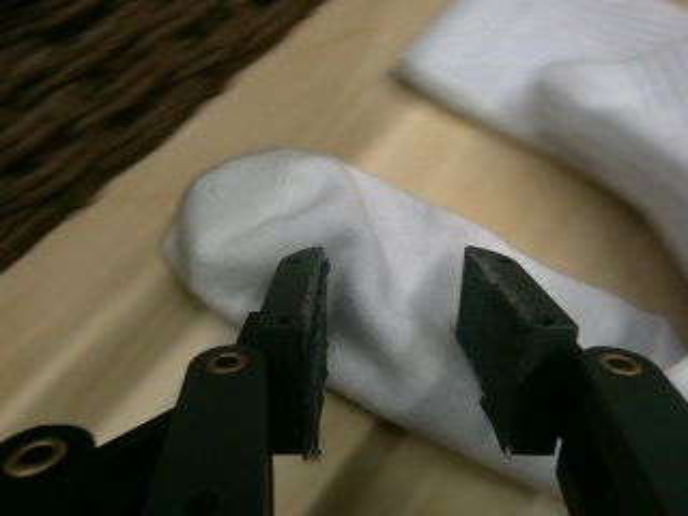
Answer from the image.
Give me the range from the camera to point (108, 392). 11.2 cm
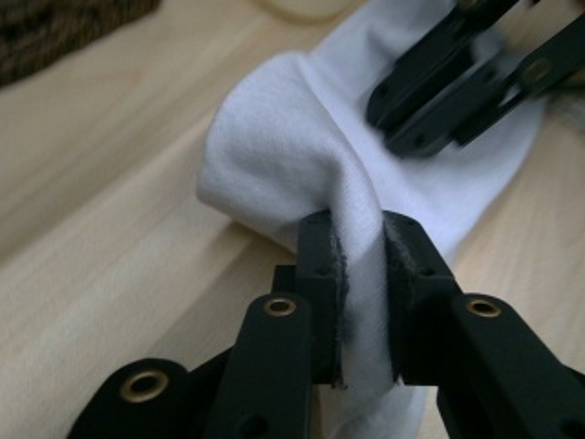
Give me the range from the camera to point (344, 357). 8.0 cm
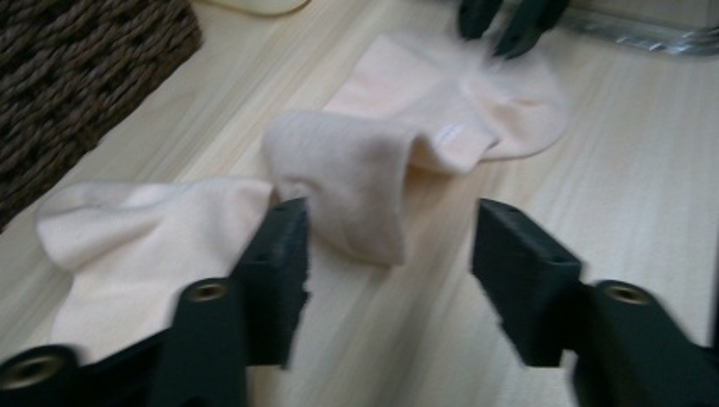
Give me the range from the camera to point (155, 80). 18.7 cm
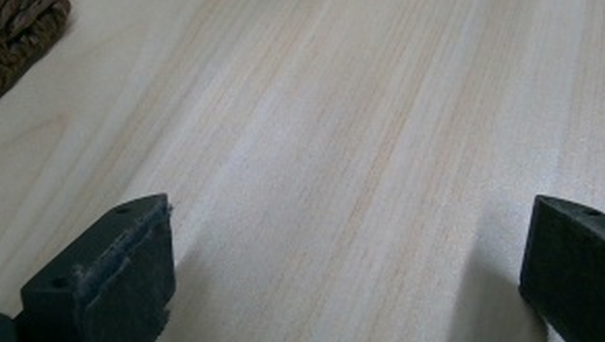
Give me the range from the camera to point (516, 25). 14.4 cm
